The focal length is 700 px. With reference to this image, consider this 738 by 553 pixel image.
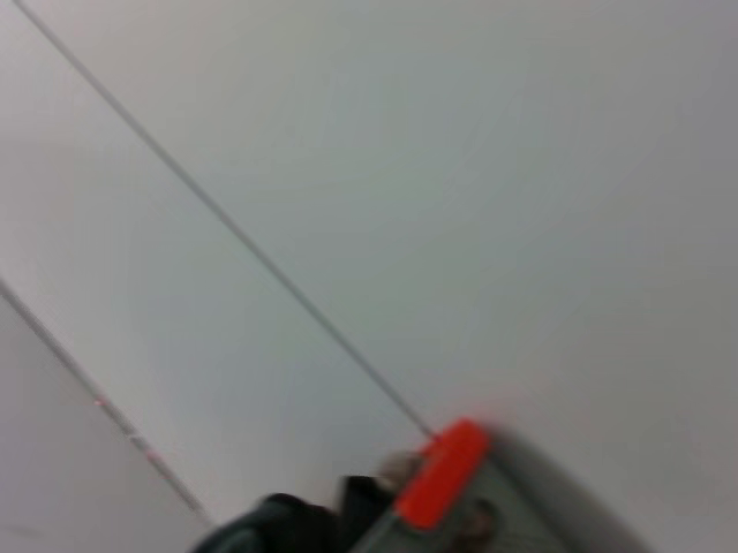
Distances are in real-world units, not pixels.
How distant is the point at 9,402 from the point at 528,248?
2.352 feet

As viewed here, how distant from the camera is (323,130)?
53.3 centimetres

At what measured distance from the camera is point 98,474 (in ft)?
2.903

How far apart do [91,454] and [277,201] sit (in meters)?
0.501

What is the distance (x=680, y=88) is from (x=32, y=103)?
2.054 feet

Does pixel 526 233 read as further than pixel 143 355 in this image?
No

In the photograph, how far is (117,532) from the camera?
0.856m

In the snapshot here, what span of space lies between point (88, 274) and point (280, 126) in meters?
0.385

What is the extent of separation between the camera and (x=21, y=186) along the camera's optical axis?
2.668 ft

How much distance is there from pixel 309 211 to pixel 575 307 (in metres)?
0.229

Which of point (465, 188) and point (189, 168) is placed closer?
point (465, 188)

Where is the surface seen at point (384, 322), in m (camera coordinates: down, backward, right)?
(0.036, -0.580, 0.007)

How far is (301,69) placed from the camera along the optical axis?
52.1 centimetres

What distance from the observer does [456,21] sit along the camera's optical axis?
1.440 feet

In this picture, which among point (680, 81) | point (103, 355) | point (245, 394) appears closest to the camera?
point (680, 81)

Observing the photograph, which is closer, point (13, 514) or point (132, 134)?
point (132, 134)

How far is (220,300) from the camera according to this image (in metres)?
0.696

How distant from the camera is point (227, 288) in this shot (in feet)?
2.237

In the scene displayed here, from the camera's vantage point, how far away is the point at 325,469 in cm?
71.2

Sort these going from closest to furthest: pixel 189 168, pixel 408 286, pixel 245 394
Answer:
pixel 408 286
pixel 189 168
pixel 245 394

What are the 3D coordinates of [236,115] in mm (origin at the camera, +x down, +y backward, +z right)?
(-134, -578, -115)

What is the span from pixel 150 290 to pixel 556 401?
45.7 centimetres

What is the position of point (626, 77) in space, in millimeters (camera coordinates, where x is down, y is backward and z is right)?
(-114, -399, 142)
